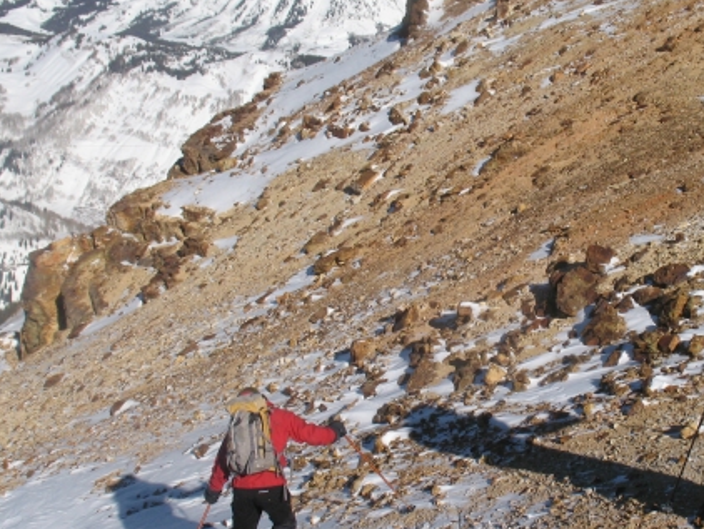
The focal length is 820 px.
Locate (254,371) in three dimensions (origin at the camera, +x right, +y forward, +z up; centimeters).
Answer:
(-187, 1655, -210)

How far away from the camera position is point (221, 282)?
23.5m

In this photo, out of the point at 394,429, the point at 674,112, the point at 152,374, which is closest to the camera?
the point at 394,429

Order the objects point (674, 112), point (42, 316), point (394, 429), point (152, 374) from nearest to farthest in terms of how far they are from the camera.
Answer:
1. point (394, 429)
2. point (674, 112)
3. point (152, 374)
4. point (42, 316)

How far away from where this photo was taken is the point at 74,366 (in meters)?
23.8

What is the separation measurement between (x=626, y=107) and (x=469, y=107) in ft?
19.6

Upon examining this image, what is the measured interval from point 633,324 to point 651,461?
3.36 metres

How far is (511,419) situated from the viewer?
972cm

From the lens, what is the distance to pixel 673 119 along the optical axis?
16758mm

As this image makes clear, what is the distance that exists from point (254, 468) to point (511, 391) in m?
4.10

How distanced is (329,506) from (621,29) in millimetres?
17720

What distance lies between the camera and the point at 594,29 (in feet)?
76.2

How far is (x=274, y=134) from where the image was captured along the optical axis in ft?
105

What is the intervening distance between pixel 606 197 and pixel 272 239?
37.5 feet

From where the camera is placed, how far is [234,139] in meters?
34.6

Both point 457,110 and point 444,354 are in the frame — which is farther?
point 457,110

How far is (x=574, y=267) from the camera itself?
1253 cm

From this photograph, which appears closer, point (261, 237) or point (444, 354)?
point (444, 354)

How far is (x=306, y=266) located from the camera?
837 inches

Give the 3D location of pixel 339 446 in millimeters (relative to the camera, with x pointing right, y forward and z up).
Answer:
(-152, 11207, -2465)

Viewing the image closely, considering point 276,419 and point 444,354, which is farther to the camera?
point 444,354

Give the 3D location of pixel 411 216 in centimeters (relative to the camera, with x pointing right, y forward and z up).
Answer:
(145, 1980, 117)

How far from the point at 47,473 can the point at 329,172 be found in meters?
11.9
